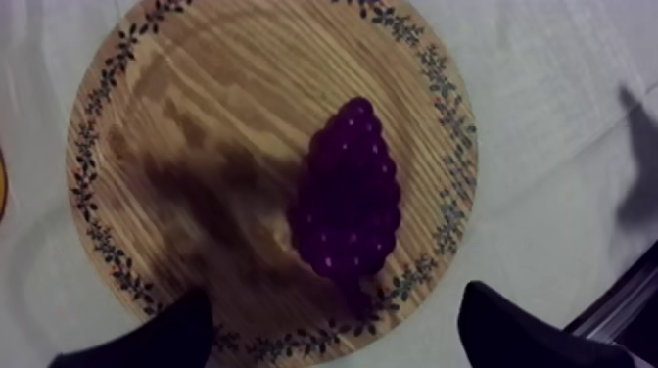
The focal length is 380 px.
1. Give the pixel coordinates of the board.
(215, 87)
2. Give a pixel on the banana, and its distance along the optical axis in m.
I don't see a banana.
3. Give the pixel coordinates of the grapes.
(350, 191)
